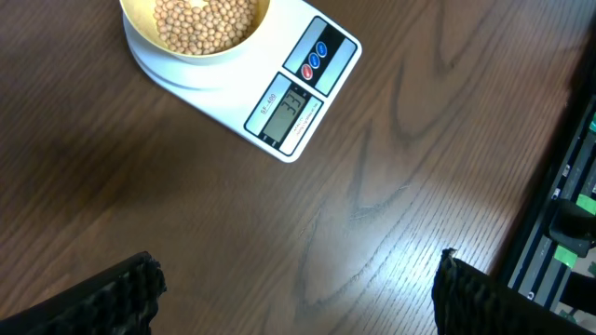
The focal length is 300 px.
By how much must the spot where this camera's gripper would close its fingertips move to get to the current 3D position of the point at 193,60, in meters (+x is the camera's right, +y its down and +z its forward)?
(-0.089, -0.124, 0.158)

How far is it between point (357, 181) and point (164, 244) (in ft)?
0.67

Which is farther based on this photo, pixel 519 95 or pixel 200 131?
pixel 519 95

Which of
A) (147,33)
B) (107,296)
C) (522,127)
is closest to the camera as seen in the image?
(107,296)

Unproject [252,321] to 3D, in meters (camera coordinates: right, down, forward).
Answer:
(-0.047, 0.152, 0.298)

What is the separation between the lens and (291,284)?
12.02 inches

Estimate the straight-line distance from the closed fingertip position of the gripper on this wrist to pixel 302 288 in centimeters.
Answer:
22.9

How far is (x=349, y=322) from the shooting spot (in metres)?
0.31

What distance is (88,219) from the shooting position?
291 mm

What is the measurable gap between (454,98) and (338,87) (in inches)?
5.49

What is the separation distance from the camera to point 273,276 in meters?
0.30

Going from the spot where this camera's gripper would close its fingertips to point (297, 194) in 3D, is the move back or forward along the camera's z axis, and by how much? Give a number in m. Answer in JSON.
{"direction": "forward", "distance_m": 0.219}

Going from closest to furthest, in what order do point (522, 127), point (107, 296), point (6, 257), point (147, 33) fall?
point (107, 296) → point (147, 33) → point (6, 257) → point (522, 127)

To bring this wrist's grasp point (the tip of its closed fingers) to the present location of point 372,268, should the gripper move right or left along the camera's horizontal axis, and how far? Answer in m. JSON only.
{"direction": "right", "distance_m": 0.076}

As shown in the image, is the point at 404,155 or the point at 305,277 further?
the point at 404,155

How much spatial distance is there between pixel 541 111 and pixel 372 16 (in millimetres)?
229

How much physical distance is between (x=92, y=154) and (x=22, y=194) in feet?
0.24

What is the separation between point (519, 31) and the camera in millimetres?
360

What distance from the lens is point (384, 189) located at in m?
0.32

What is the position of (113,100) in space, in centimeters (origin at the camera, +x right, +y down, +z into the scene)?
(-19.0, -6.8, 30.4)

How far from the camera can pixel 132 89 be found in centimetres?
30.7

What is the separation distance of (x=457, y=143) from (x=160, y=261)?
13.30 inches

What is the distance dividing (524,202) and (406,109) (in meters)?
0.17

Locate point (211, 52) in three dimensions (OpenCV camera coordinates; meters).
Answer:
(-0.079, -0.103, 0.269)

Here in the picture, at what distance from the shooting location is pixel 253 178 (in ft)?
1.02

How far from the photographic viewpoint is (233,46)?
0.27 m

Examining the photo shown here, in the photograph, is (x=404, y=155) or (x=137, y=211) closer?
(x=137, y=211)
